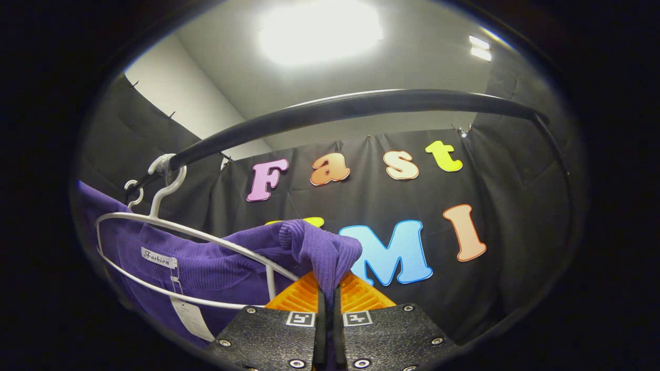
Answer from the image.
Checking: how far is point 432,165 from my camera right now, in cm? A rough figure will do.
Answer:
76 cm
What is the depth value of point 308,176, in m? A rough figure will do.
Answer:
0.92 m
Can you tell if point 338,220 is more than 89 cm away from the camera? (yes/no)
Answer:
No
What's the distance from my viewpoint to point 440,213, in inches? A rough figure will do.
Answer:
22 in
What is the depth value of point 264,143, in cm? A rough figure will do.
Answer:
258 cm
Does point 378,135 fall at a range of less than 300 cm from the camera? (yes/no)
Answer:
Yes
